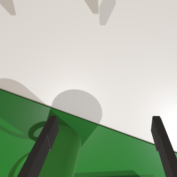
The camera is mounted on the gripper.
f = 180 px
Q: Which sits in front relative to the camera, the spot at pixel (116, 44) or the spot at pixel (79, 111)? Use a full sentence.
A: Of the spot at pixel (116, 44) and the spot at pixel (79, 111), nearest the camera position is the spot at pixel (116, 44).
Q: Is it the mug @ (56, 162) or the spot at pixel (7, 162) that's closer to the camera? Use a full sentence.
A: Of the mug @ (56, 162) and the spot at pixel (7, 162), the one in front from the camera's view is the mug @ (56, 162).
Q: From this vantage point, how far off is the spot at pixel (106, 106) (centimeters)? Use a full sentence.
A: Measured from the camera, the spot at pixel (106, 106) is 31.6 cm away.
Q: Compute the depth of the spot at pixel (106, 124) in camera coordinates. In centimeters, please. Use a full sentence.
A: The camera is separated from the spot at pixel (106, 124) by 33.3 cm.
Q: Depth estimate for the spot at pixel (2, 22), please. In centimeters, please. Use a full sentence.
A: From where the picture was taken, the spot at pixel (2, 22) is about 27.8 cm away.
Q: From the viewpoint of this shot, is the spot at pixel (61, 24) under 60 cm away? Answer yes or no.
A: yes
